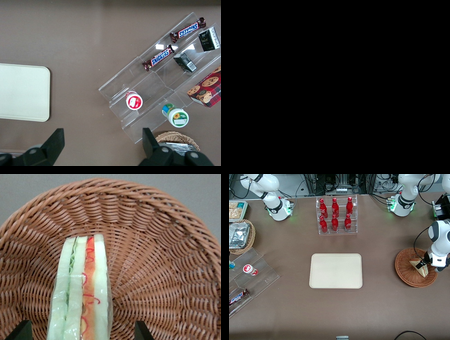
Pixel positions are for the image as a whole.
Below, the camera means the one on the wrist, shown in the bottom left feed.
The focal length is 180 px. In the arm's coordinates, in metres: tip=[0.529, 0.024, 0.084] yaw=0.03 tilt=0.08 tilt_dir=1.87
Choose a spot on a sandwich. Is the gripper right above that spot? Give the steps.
Sandwich: at (83, 305)
Going straight down, the gripper lands at: (84, 323)
Offset right in the picture ≈ 0.001 m
Offset up in the picture ≈ 0.020 m
Picture right, in the arm's axes = (cos(yaw), sin(yaw)) = (cos(0.03), sin(0.03)) = (1.000, 0.030)
Picture up, in the arm's axes = (-sin(yaw), cos(yaw)) = (-0.030, 1.000)
Move = offset right × picture right + offset up × picture up = 0.001 × (1.000, 0.030) + 0.020 × (-0.030, 1.000) = (0.000, 0.020) m
Target = tip + move = (0.529, 0.024) + (0.000, 0.020) = (0.529, 0.044) m
Length of the move = √(0.000² + 0.020²) = 0.02000 m
Lined up (within 0.02 m)? 0.02000 ≥ 0.02, so no
